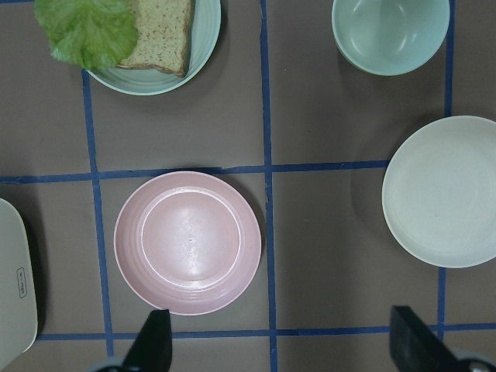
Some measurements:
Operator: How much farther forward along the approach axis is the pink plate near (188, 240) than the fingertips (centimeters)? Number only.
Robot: 34.8
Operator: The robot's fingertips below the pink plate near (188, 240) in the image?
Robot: yes
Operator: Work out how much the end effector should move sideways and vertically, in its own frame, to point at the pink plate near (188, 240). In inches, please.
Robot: left 4.0; down 2.2
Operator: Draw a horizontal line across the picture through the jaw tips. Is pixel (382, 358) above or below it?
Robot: below
